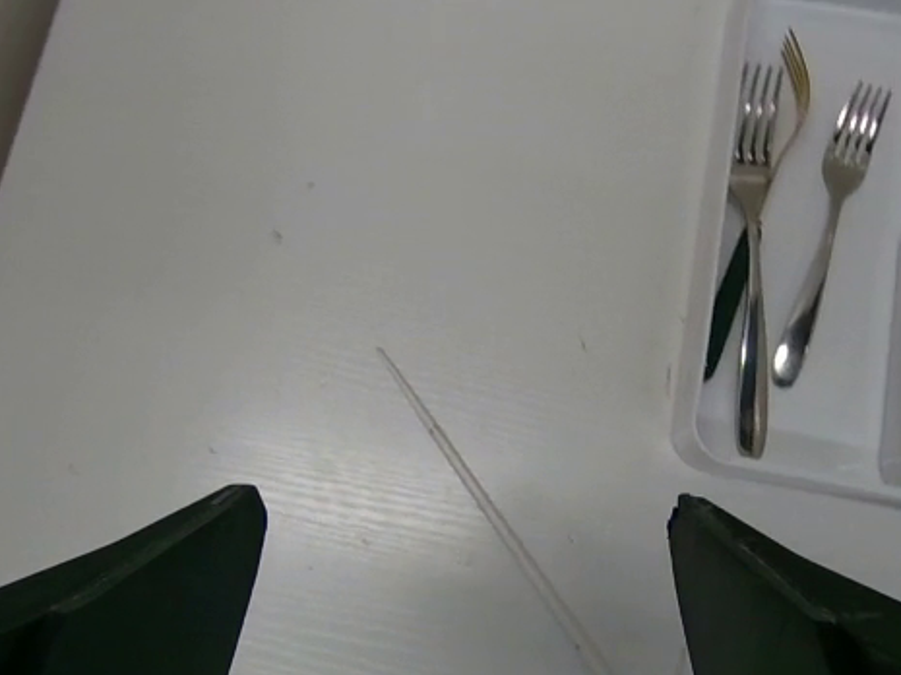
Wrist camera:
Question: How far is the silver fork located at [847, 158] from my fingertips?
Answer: About 35 cm.

